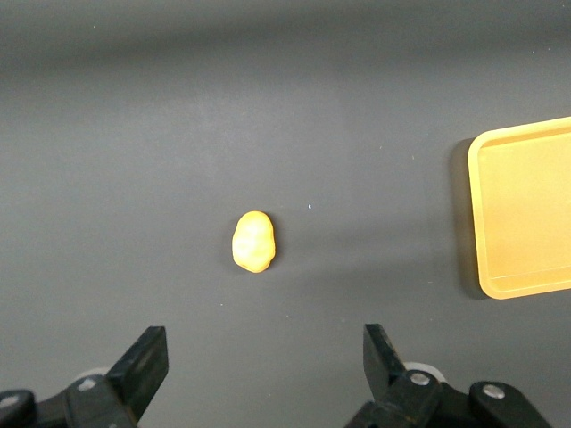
1. Can you tell how far the tray at (526, 214) is from the camera, in inches?
About 21.4 inches.
2. Find the depth of the potato at (253, 241). Use inches.
About 20.1 inches.
3. Compute the norm of the vector from the tray at (526, 214) to the potato at (253, 241). Use inches.
About 17.0 inches.
4. distance camera the surface at (72, 293)
Use inches.
About 22.6 inches.
5. Distance of the surface at (123, 29) from the lens, in inches?
About 20.2 inches.
6. How far off is the surface at (282, 150) from whoever took this picture, in inches?
About 21.2 inches.
7. How far do you reckon the surface at (235, 82) is from the surface at (230, 273), in inches?
About 11.8 inches.
8. How far is it from the surface at (123, 29) over to the surface at (282, 150), in inches?
About 11.7 inches.
